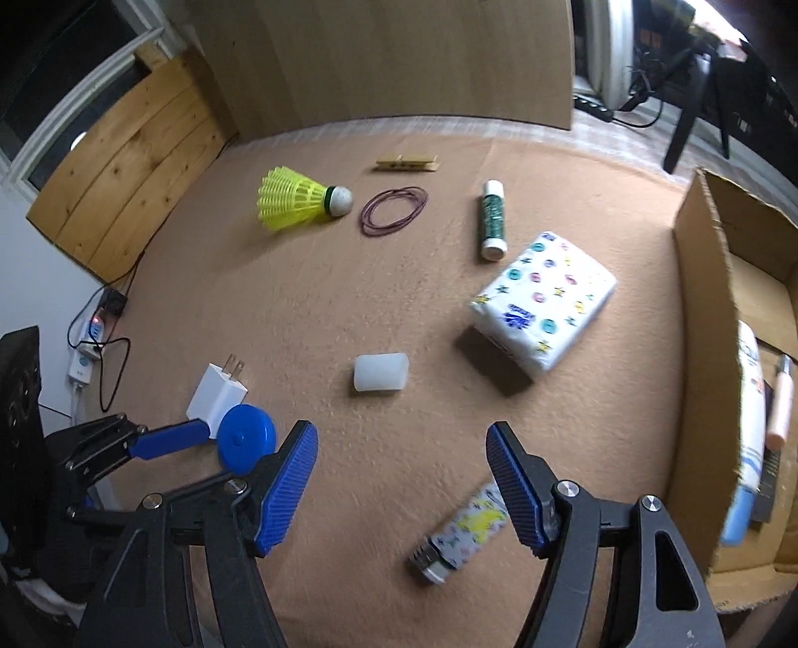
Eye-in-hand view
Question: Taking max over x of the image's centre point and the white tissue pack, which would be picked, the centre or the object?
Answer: The object.

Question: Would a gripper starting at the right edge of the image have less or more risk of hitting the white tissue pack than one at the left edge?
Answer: More.

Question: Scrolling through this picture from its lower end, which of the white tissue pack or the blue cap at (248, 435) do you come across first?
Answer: The blue cap.

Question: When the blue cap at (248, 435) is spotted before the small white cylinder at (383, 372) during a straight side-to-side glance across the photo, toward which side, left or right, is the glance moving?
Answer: Right.

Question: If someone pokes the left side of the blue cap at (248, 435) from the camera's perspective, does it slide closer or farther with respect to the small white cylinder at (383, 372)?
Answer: Closer.

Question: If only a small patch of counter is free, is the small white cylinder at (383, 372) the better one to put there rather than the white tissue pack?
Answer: Yes.

